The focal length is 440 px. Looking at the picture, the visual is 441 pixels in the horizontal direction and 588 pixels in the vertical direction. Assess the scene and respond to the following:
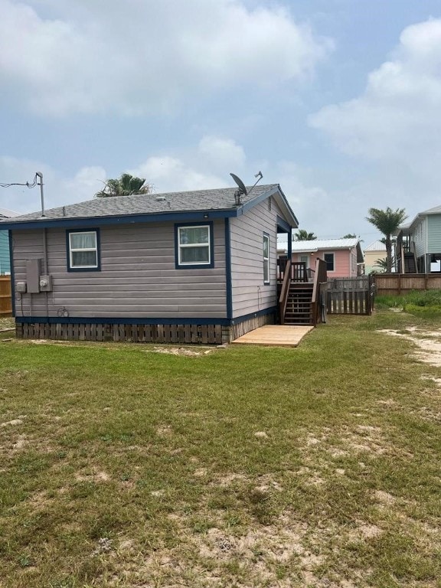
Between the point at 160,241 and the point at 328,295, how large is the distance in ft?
25.0

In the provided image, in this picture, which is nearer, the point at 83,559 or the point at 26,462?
the point at 83,559

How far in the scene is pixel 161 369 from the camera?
22.1 ft

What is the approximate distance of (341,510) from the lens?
8.61 ft

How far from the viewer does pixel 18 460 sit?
3402 millimetres

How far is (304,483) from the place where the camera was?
9.71 feet

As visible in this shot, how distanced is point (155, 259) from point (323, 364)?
4.76 m

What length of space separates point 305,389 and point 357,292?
10211mm

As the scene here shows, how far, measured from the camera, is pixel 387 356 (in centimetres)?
761

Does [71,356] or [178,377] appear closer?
[178,377]

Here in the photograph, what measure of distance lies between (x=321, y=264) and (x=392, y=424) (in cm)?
1012

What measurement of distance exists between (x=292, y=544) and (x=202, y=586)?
0.55m

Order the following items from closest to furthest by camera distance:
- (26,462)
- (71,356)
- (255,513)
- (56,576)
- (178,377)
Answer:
(56,576), (255,513), (26,462), (178,377), (71,356)

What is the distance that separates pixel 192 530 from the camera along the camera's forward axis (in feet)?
7.95

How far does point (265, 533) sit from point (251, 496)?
39 cm

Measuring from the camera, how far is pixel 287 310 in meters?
13.5

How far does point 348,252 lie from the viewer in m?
29.7

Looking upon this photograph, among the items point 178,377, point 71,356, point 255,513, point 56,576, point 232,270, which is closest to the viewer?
point 56,576

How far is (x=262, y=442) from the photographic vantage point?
3.70 metres

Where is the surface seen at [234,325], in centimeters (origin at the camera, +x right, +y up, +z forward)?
(32, -70, 981)

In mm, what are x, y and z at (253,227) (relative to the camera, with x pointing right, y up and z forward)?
(847, 1724, 11352)

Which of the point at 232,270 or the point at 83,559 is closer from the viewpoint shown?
the point at 83,559

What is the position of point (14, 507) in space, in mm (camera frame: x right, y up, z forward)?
(-1268, -1315, 2689)
